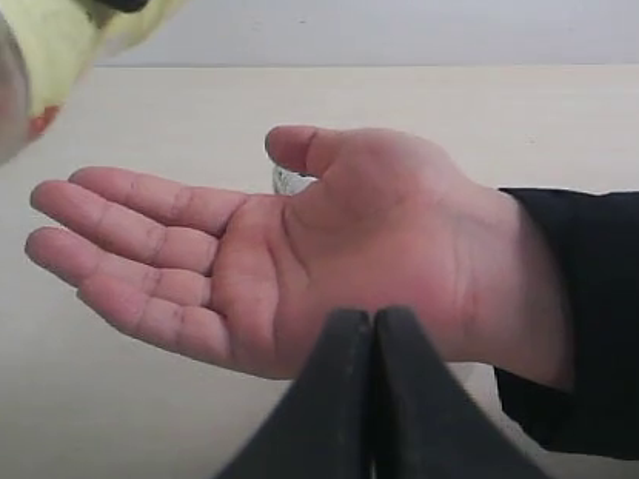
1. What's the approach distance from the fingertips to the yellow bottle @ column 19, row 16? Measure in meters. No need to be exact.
0.04 metres
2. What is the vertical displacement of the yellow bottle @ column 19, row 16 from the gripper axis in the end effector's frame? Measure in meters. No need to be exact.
0.05 metres up
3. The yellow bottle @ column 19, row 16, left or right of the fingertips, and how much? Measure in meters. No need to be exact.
0.06 metres to the left
